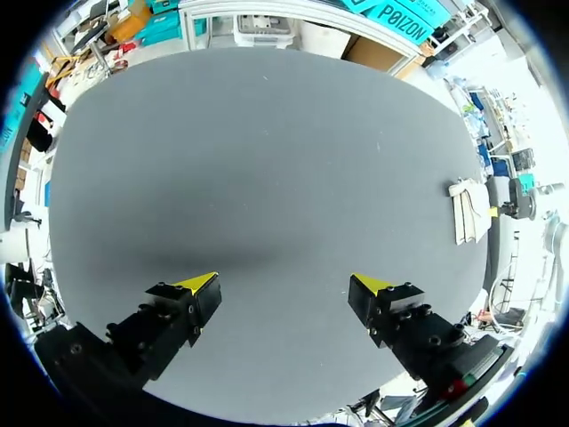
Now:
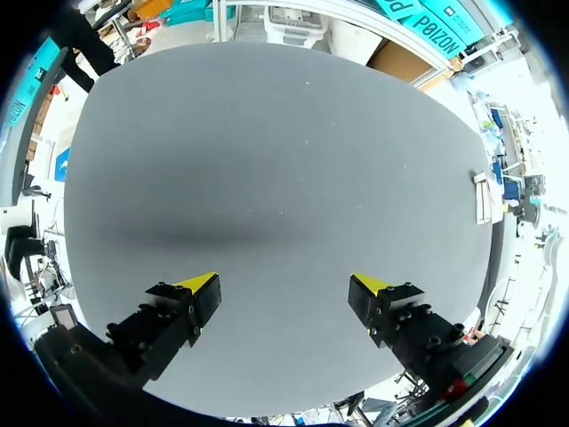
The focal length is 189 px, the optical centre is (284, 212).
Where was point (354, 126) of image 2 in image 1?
[329, 118]
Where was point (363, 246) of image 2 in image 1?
[350, 239]
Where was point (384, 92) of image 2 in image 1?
[359, 84]
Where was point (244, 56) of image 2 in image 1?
[218, 63]
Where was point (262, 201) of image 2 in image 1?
[238, 198]
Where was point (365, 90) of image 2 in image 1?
[339, 83]
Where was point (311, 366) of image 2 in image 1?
[310, 372]
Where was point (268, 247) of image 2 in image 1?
[248, 245]
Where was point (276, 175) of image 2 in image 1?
[251, 171]
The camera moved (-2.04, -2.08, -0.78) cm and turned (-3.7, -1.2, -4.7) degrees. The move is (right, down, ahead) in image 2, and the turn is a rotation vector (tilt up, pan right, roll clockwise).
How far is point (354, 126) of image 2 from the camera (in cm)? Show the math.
Same point in image 1: (329, 118)
Lens distortion: too large to triangulate
Estimated depth ≈ 24.3 cm
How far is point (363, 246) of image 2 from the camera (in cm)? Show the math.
Same point in image 1: (350, 239)
Lens distortion: too large to triangulate
Estimated depth ≈ 24.3 cm
